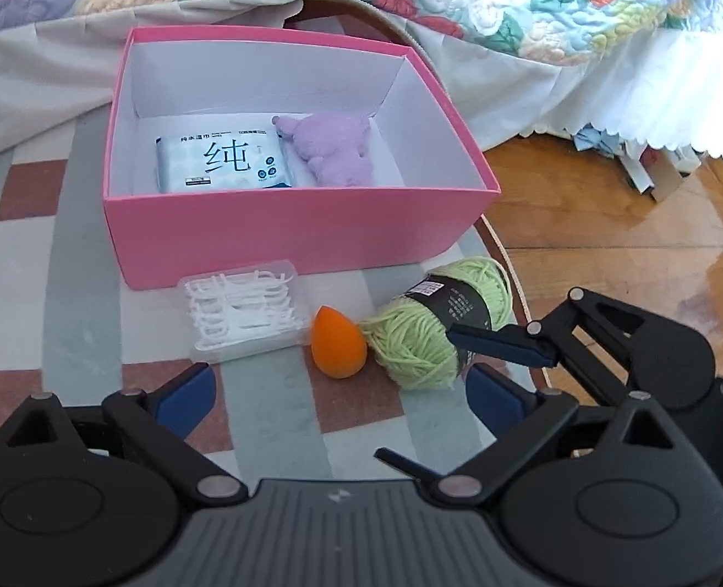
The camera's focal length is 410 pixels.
Work out which of the spot at (302,258) and the spot at (157,446) is closer to the camera. spot at (157,446)
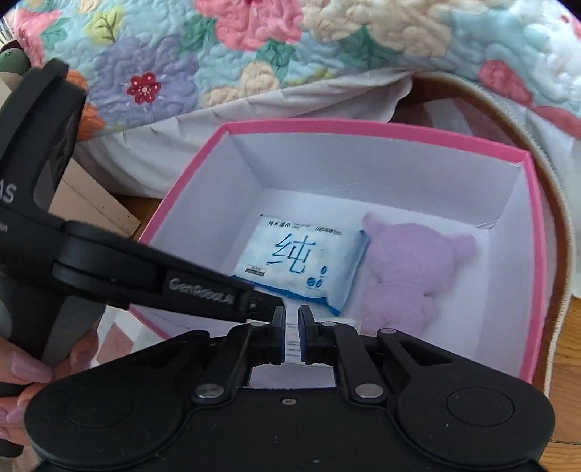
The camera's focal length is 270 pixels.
Work out which of the spot at (397,411) and the spot at (460,324) is closer to the camera. spot at (397,411)
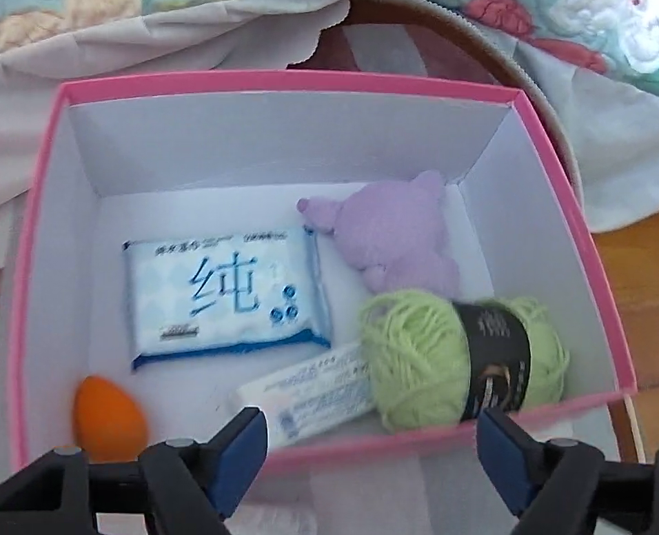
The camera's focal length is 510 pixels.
Work out which of the spot at (345,40) and the spot at (87,169) is closer to the camera. spot at (87,169)
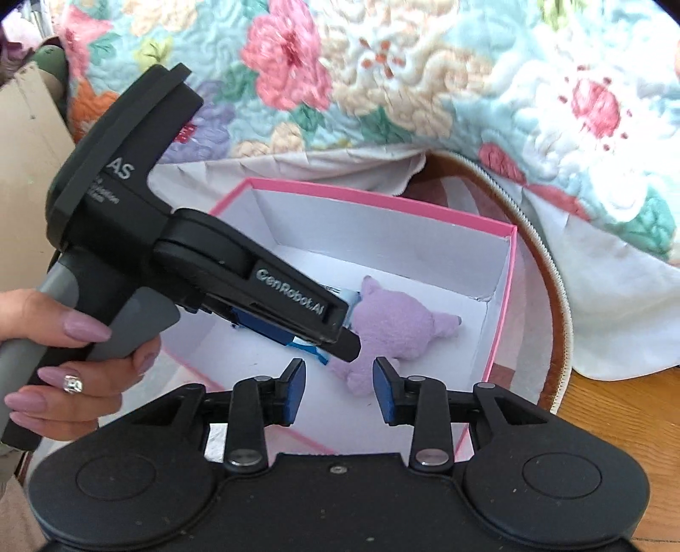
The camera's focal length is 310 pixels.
Work out which of the spot at (170,435) and the spot at (118,159) is closer to the camera. spot at (170,435)
